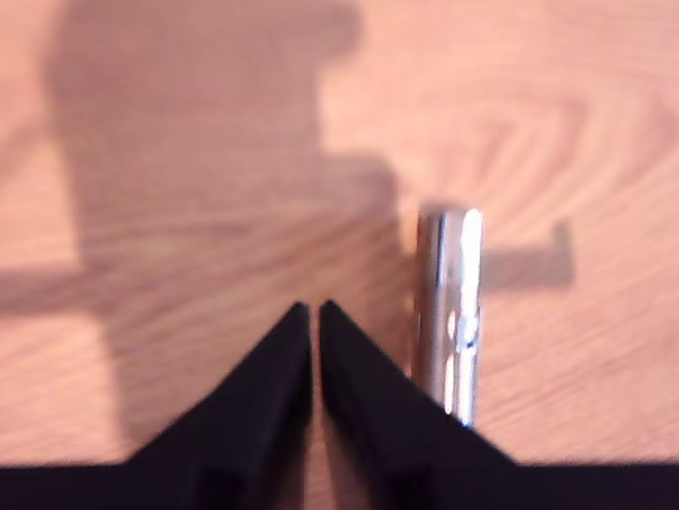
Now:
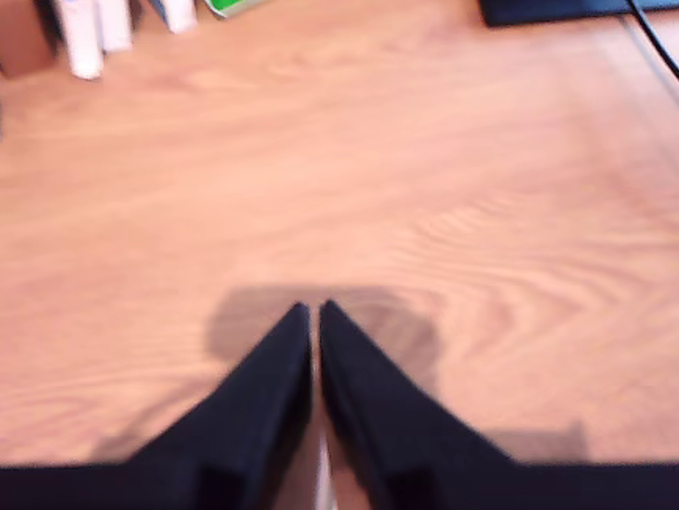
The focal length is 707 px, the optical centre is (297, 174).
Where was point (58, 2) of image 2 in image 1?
out of view
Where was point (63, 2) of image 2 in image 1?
out of view
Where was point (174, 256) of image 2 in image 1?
[193, 43]
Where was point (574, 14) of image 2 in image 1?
out of view
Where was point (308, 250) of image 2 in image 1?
[392, 33]
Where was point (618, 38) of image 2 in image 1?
out of view
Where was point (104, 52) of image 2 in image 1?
out of view
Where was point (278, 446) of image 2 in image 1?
on the gripper
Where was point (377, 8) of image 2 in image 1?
out of view
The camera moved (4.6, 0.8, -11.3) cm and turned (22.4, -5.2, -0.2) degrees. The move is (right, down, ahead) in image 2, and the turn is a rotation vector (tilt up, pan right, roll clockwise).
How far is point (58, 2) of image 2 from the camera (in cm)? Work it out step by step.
Match in image 1: out of view, so can't triangulate
Estimated depth ~ 35.8 cm
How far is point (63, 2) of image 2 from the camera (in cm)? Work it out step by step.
Match in image 1: out of view, so can't triangulate
Estimated depth ~ 35.5 cm
